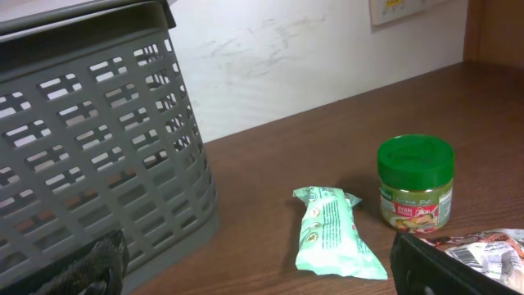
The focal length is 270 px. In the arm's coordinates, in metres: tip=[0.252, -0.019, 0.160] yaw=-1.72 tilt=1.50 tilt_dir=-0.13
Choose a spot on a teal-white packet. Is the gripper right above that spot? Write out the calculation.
Teal-white packet: at (336, 253)
Where the gripper would land: below the picture
Gap right in the picture ≈ 0.032 m
Gap up in the picture ≈ 0.099 m
Picture right, in the arm's axes = (cos(yaw), sin(yaw)) = (cos(-1.72), sin(-1.72)) = (-0.149, -0.989)
Picture up, in the arm's axes = (-sin(yaw), cos(yaw)) = (0.989, -0.149)
Move = gap right · picture right + gap up · picture up = 0.032 · (-0.149, -0.989) + 0.099 · (0.989, -0.149) = (0.093, -0.046) m
Goal = tip + move = (0.252, -0.019) + (0.093, -0.046) = (0.345, -0.065) m
Length of the move = √(0.093² + (-0.046)²) = 0.104 m
Lined up (within 0.02 m)? 0.104 ≥ 0.02, so no
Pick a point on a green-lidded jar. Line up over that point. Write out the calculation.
Green-lidded jar: at (415, 161)
Where the gripper would land: below the picture
Gap right in the picture ≈ 0.125 m
Gap up in the picture ≈ 0.146 m
Picture right, in the arm's axes = (cos(yaw), sin(yaw)) = (cos(-1.72), sin(-1.72)) = (-0.149, -0.989)
Picture up, in the arm's axes = (-sin(yaw), cos(yaw)) = (0.989, -0.149)
Move = gap right · picture right + gap up · picture up = 0.125 · (-0.149, -0.989) + 0.146 · (0.989, -0.149) = (0.126, -0.145) m
Goal = tip + move = (0.252, -0.019) + (0.126, -0.145) = (0.378, -0.164) m
Length of the move = √(0.126² + (-0.145)²) = 0.192 m
Already lined up (within 0.02 m)? 0.192 ≥ 0.02, so no
